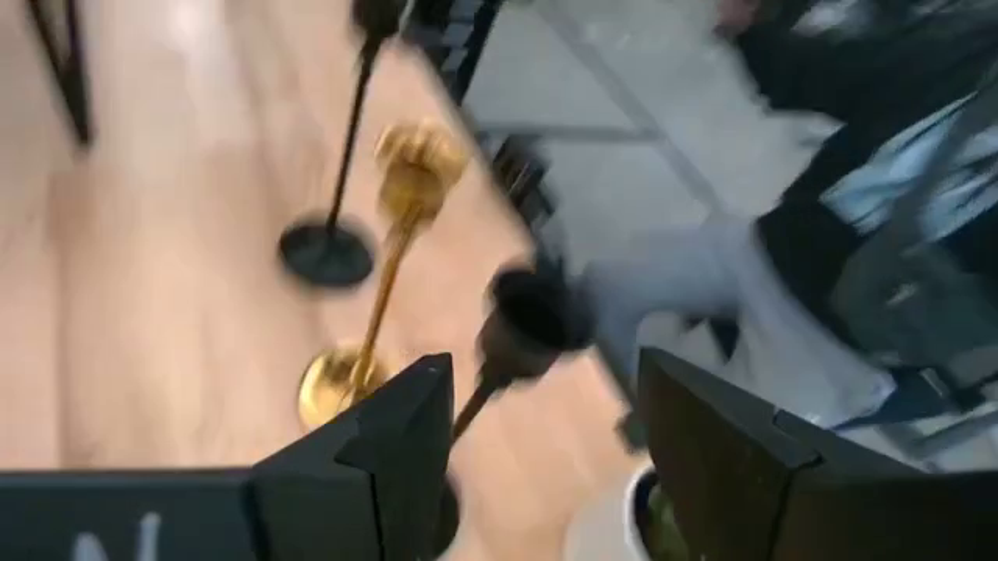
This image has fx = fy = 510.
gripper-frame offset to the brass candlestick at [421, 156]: left: 39 mm; up: 37 mm; forward: 87 mm
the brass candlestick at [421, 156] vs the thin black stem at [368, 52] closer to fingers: the brass candlestick
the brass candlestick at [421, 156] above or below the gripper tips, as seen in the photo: above
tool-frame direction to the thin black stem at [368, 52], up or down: up
